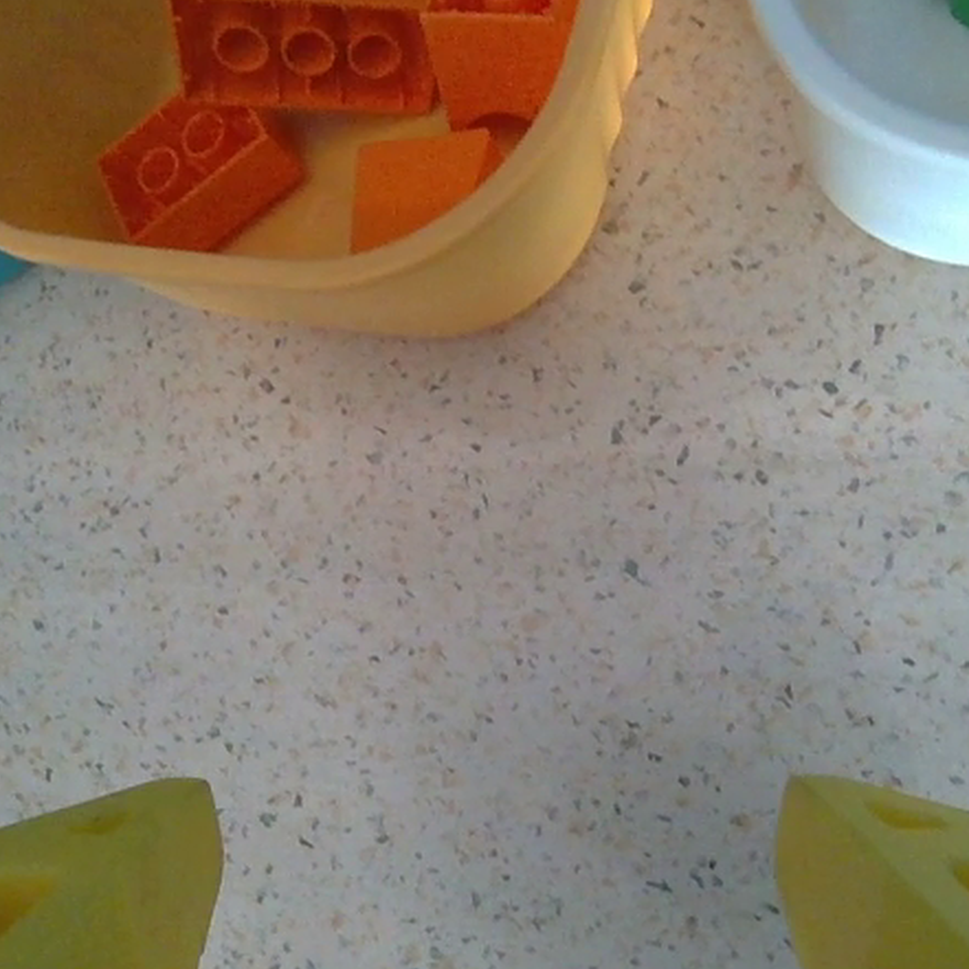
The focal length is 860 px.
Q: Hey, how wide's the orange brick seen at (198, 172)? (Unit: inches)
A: approximately 1.9 inches
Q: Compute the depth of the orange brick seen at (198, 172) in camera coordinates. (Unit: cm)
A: approximately 23.1 centimetres
